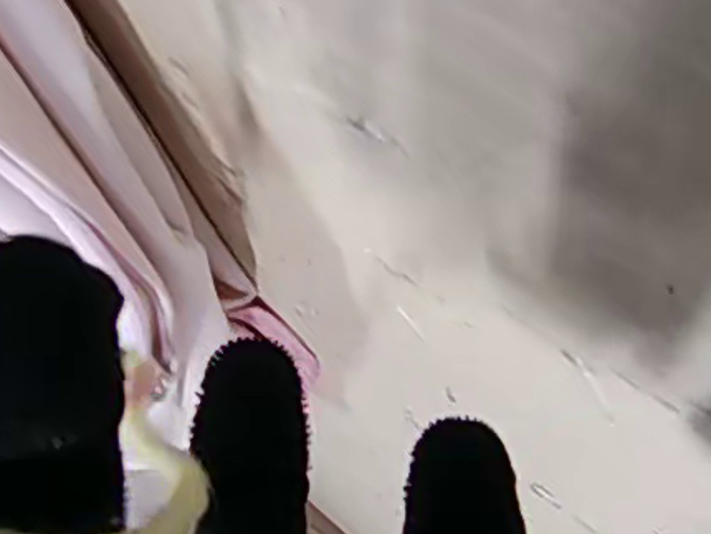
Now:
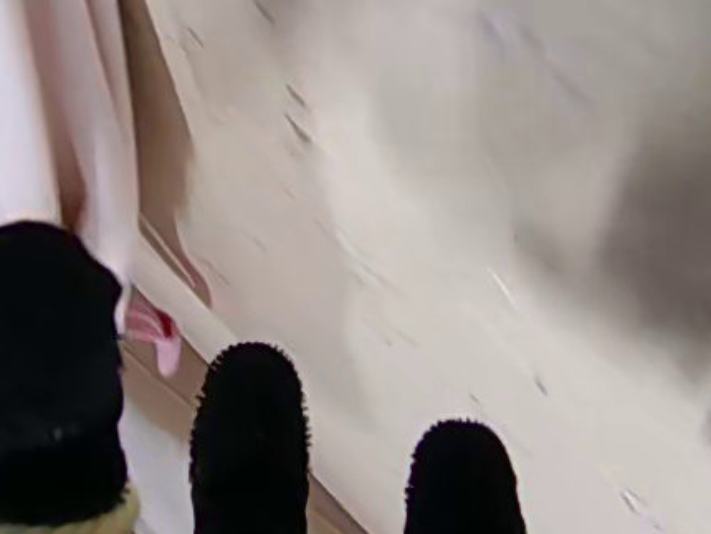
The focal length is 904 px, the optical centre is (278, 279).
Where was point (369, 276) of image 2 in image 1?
[340, 300]
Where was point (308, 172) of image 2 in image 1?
[279, 213]
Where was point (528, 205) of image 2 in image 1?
[470, 244]
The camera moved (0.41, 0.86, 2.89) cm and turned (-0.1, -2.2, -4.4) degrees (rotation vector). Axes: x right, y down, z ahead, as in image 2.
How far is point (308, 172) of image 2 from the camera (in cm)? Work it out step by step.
Same point in image 1: (279, 213)
Lens distortion: small
With the camera's turn undone = (279, 213) rotated by (0.1, 2.2, 4.4) degrees = (319, 213)
Shift in y = 213 - 172 = 41 px
Pixels from centre = 213 - 279 = -66 px
Depth = (focal length * move down - pixels from centre * move ahead) / shift = (904 * 0.86 - (-66) * 2.89) / 41 = (777.44 - (-190.74)) / 41 = 968.18 / 41 = 23.6 cm
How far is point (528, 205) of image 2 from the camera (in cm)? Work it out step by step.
Same point in image 1: (470, 244)
Lens distortion: small
With the camera's turn undone = (470, 244) rotated by (0.1, 2.2, 4.4) degrees = (509, 258)
Shift in y = 258 - 205 = 53 px
Pixels from centre = 258 - 279 = -21 px
Depth = (focal length * move down - pixels from centre * move ahead) / shift = (904 * 0.86 - (-21) * 2.89) / 53 = (777.44 - (-60.69)) / 53 = 838.13 / 53 = 15.8 cm
